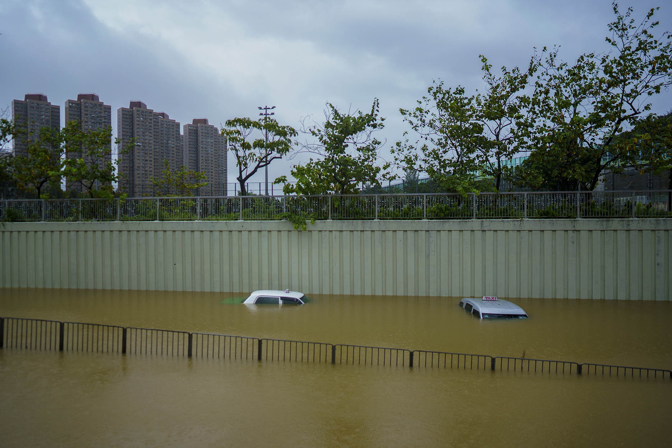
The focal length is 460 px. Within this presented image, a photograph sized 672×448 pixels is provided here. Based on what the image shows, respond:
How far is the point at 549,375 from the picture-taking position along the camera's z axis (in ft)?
27.6

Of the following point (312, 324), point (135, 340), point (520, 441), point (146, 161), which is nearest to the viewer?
point (520, 441)

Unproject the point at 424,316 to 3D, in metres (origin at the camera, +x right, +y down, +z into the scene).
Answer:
(2.62, 2.73, 13.52)

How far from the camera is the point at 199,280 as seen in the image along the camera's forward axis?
1794 cm

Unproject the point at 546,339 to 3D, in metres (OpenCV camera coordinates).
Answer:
(5.02, 2.75, 10.91)

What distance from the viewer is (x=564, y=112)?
1817 cm

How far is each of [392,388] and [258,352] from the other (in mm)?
3033

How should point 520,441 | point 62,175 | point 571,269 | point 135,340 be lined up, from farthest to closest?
1. point 62,175
2. point 571,269
3. point 135,340
4. point 520,441

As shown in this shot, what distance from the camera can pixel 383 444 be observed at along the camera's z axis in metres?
5.96

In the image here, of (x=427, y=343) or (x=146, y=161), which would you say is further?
(x=146, y=161)

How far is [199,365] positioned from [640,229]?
1485cm

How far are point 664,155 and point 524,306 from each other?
8.48 meters

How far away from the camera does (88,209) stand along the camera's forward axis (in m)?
18.9

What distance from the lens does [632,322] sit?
12617 millimetres

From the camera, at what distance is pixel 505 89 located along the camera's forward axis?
759 inches

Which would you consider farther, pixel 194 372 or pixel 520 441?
pixel 194 372

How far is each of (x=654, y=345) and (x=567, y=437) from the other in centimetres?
606

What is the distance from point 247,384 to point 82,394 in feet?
8.64

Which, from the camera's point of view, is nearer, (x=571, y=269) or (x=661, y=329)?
(x=661, y=329)

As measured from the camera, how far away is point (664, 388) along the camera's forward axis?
25.5ft

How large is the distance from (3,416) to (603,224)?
17.0 metres

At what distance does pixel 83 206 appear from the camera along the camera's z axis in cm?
1892

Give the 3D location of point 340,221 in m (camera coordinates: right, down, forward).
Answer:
(0.18, -0.09, 17.11)
